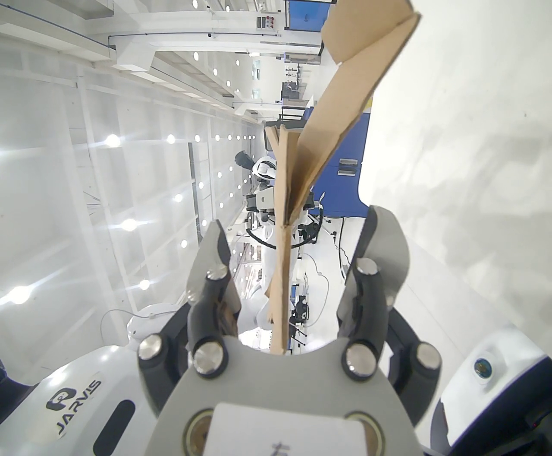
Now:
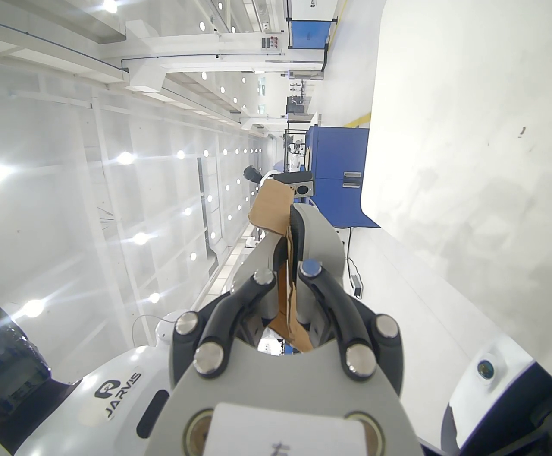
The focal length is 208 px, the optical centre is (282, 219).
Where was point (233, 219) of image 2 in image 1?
[225, 206]
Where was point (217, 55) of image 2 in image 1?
[210, 34]
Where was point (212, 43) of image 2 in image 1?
[204, 21]
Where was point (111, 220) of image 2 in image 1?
[98, 206]
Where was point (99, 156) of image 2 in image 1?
[85, 138]
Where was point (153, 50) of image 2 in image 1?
[142, 26]
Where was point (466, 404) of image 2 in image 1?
[459, 402]
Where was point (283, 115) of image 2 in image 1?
[277, 100]
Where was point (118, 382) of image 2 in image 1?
[73, 391]
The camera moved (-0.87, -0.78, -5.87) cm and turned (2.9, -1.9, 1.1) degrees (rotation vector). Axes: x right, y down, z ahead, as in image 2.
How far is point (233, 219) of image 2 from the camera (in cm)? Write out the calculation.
In image 1: (225, 206)
Lens distortion: small
Without the rotation = (225, 206) rotated by (-2.9, 1.9, -1.1) degrees = (232, 218)
Parallax in x = 232 − 233 = -1 px, too small to triangulate
Depth ≈ 804.9 cm
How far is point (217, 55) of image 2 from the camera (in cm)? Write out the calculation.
In image 1: (210, 34)
Lens distortion: too large to triangulate
Depth ≈ 430.1 cm
